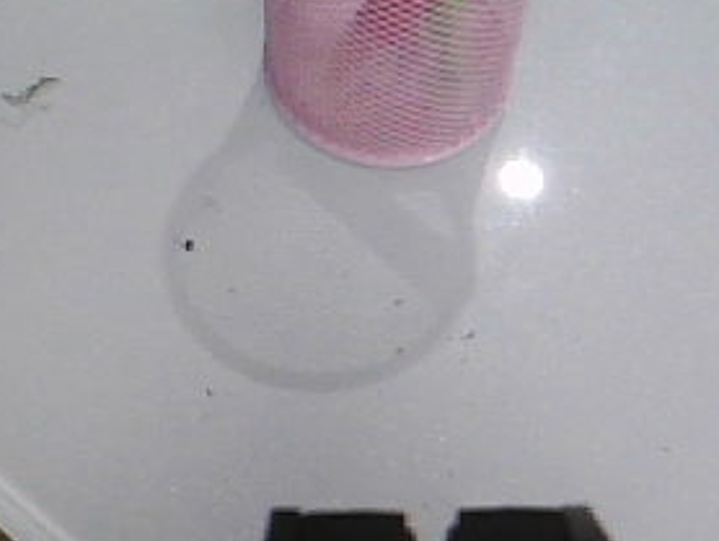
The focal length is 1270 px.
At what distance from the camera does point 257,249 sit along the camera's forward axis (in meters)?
0.385

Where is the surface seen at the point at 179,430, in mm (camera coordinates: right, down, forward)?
(-50, 45, 357)

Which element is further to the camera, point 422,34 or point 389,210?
point 389,210

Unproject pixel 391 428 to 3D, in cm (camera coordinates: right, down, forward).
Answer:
(0.9, 4.5, 36.0)

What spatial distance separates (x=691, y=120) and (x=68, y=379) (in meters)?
0.213

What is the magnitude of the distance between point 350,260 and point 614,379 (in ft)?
0.283

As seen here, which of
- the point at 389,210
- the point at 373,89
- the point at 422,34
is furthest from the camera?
the point at 389,210

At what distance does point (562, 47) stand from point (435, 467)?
0.155 meters

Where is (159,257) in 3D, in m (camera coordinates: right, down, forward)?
(-0.060, -0.004, 0.383)

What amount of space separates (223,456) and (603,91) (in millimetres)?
174

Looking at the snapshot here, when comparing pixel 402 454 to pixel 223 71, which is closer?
pixel 402 454

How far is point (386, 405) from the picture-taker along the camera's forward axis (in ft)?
1.193

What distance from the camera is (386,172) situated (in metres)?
0.400

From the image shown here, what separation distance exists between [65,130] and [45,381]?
8.5cm

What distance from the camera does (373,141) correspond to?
0.390 metres

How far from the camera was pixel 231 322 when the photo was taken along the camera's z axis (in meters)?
0.374

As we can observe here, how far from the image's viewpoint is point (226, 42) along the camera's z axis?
1.381 feet

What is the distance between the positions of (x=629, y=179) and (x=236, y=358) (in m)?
0.137

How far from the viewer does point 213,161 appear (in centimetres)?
39.9

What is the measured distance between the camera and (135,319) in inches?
14.68

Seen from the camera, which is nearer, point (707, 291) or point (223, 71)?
point (707, 291)

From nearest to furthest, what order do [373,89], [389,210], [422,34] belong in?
[422,34], [373,89], [389,210]

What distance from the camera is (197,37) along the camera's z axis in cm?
42.1
